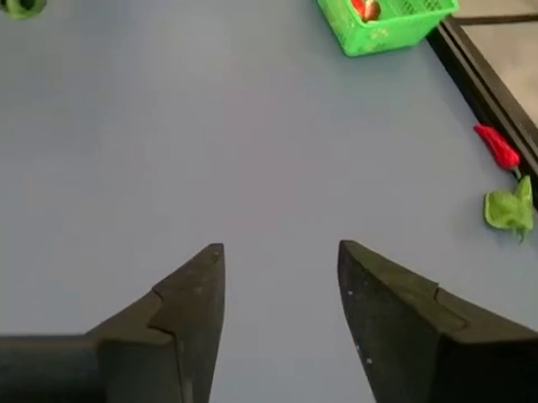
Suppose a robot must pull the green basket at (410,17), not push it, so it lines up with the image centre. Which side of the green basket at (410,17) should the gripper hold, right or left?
left
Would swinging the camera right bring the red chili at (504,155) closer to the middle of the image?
yes
